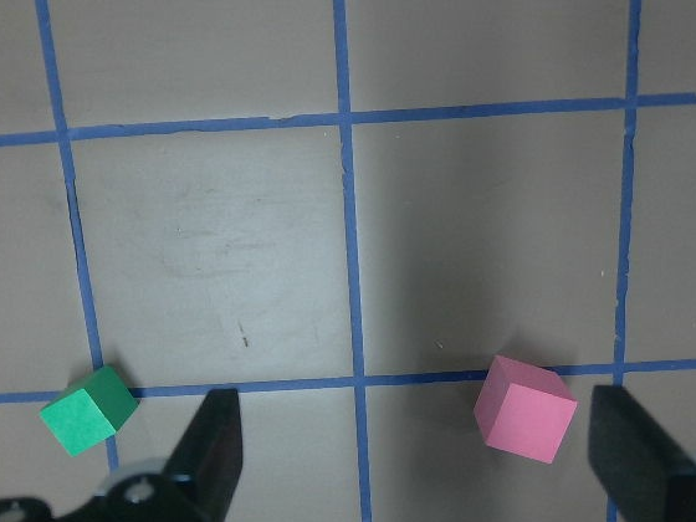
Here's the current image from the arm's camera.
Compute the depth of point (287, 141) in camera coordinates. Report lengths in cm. Around 48.4 centimetres.
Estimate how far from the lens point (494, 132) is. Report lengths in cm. Around 47.5 centimetres.
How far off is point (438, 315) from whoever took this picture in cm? Around 51.3 centimetres.
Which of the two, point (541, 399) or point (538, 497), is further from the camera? Point (538, 497).
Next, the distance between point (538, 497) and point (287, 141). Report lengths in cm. Around 40.6 centimetres.
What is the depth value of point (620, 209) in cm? Around 48.6 centimetres.
